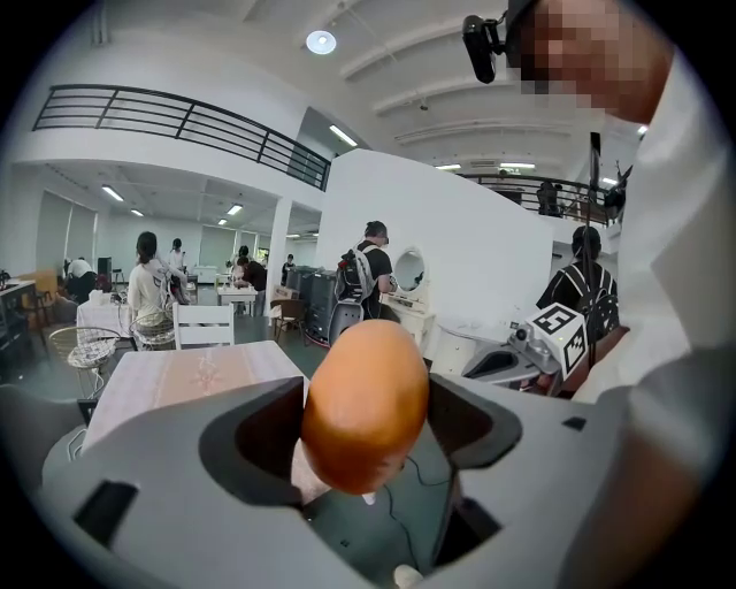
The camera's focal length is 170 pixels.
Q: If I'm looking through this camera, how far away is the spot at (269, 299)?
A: 311.7 centimeters.
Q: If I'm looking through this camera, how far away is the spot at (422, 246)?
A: 235.8 centimeters.
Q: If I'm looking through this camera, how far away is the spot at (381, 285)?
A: 147.8 centimeters.
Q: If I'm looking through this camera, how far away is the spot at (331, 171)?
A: 355.0 centimeters.
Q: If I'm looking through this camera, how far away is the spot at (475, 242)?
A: 195.7 centimeters.
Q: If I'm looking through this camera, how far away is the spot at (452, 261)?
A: 212.8 centimeters.
